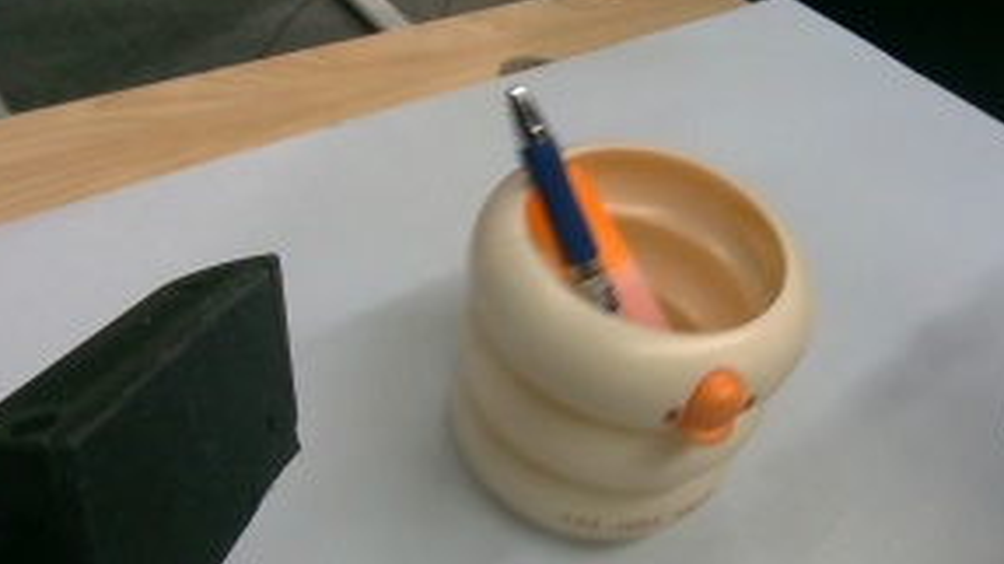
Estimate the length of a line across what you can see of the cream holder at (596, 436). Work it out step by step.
Physical size ≈ 12.3 cm
Edges: (612, 537), (655, 151)
Apparent size = √((655 − 612)² + (537 − 151)²) = 388 px
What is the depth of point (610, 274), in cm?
23.5
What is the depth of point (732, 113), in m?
0.47
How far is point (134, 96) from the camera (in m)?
0.40
